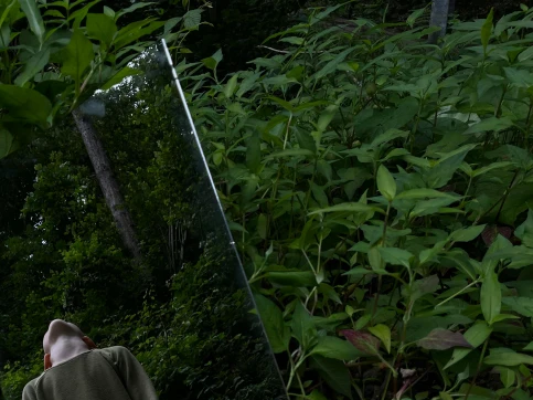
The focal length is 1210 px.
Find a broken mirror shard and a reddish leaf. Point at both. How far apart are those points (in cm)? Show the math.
Broken mirror shard: at (115, 252), depth ≈ 212.9 cm
Reddish leaf: at (444, 340), depth ≈ 212.0 cm
Offset in the image plane ≈ 59.8 cm
Depth offset = 212.9 − 212.0 = 0.9 cm
Distance = √(offset in the image plane² + depth offset²) = √(59.8² + 0.9²) = 59.8 cm
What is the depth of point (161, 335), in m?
2.124
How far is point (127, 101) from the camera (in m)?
2.169
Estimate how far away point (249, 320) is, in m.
2.130
